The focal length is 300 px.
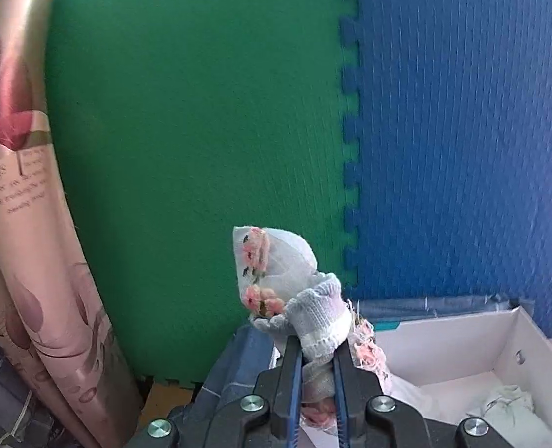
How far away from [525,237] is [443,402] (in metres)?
0.37

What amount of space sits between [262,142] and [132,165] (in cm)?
23.7

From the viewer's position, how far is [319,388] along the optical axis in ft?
0.33

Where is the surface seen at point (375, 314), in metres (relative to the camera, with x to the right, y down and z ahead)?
(0.164, 0.149, 0.468)

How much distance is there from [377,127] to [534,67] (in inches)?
12.21

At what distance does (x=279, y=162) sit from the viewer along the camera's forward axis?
46.8 cm

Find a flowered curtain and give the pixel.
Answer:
(16, 169)

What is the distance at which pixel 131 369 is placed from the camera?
0.67 metres

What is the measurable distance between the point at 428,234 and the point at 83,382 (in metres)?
0.67

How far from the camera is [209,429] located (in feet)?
0.21

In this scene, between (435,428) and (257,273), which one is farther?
(257,273)

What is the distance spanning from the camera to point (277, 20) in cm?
36.6

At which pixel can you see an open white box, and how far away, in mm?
[459,342], 284 mm

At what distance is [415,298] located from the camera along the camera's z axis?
1.632 feet

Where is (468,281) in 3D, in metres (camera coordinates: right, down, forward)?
(0.359, 0.100, 0.481)

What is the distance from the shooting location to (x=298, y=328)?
10.7 cm

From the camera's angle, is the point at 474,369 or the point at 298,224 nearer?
the point at 474,369

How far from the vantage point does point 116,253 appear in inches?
22.21

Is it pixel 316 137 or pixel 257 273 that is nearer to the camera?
pixel 257 273
